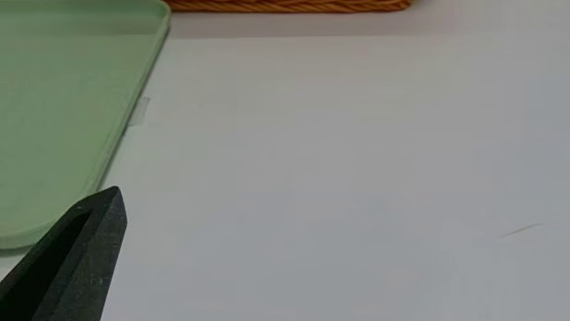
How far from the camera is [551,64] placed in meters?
0.40

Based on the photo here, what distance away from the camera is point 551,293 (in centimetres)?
23.3

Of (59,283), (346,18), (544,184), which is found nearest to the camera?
(59,283)

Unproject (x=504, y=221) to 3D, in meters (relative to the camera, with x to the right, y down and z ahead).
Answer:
(0.101, 0.028, 0.271)

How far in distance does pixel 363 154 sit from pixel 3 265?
7.13 inches

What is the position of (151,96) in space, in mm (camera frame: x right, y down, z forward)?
(-81, -38, 377)

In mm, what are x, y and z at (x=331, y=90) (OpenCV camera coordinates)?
(29, -42, 377)

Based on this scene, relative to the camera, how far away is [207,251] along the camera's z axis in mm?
260

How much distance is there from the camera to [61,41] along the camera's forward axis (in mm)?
444

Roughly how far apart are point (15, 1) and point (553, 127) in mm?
402

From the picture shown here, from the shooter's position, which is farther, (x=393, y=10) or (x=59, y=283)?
(x=393, y=10)

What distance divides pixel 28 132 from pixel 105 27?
14.4cm

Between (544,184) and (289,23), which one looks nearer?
(544,184)

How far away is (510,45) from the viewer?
0.43 meters

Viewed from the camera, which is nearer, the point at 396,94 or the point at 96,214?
the point at 96,214

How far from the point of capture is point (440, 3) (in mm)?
496

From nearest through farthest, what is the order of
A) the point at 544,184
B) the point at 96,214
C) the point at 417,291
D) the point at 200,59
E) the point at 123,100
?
the point at 96,214 → the point at 417,291 → the point at 544,184 → the point at 123,100 → the point at 200,59

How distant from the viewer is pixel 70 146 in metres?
0.33

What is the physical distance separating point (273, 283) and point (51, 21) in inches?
12.73

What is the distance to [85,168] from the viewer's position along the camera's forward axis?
312 millimetres

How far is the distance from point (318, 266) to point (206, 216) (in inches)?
2.44

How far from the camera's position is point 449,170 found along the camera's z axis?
30.5 cm

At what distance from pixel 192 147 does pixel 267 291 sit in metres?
0.12
